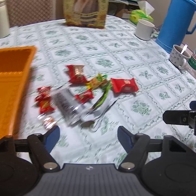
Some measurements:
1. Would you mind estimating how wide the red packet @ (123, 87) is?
~3.4 centimetres.
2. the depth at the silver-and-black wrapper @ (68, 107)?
~25.1 centimetres.
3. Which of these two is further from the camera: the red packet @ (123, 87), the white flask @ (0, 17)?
The white flask.
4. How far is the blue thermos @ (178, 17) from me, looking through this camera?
~39.4 centimetres.
